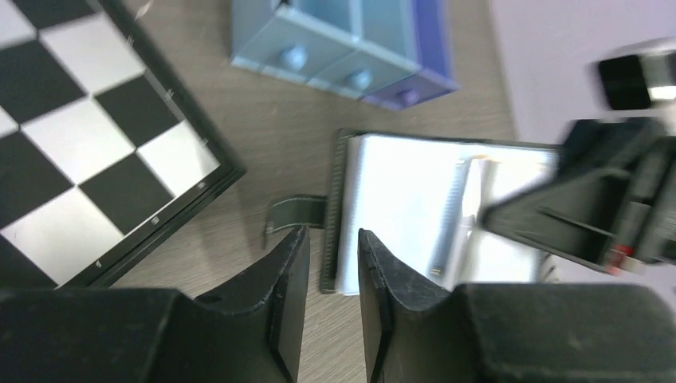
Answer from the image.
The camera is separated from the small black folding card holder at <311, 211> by 20.9 cm.
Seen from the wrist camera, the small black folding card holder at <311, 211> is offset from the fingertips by 1.3 cm left.
